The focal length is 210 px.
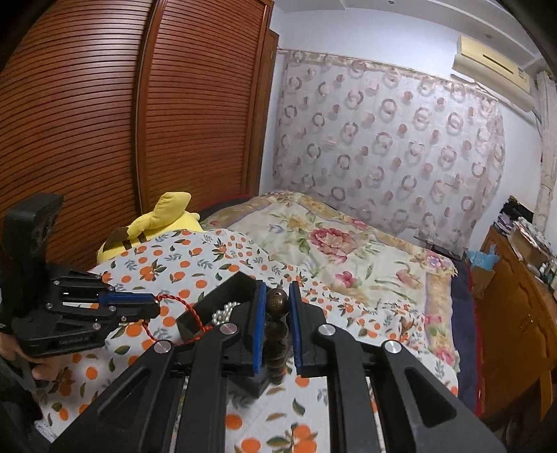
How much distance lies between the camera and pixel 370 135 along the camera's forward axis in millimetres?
1649

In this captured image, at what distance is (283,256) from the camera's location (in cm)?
92.9

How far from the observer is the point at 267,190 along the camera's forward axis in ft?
7.967

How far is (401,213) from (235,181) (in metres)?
1.507

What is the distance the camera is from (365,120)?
5.304 ft

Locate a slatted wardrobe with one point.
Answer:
[104, 122]

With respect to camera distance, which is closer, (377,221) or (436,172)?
(436,172)

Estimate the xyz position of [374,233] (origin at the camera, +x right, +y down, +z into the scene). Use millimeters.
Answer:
(597, -10, 1222)

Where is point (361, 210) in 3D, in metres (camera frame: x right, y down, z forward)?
(0.821, -0.238, 1.978)

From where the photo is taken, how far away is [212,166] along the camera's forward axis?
1085mm

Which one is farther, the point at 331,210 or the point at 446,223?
the point at 446,223

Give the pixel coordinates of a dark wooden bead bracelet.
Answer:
(277, 303)

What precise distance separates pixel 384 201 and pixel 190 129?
5.649 ft

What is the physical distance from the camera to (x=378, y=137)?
1621 millimetres

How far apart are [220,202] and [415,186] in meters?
1.638

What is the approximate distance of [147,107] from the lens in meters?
0.613

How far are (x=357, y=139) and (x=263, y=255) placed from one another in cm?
157.4

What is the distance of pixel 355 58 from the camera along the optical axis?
1.381m

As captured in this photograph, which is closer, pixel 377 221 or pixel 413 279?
pixel 413 279
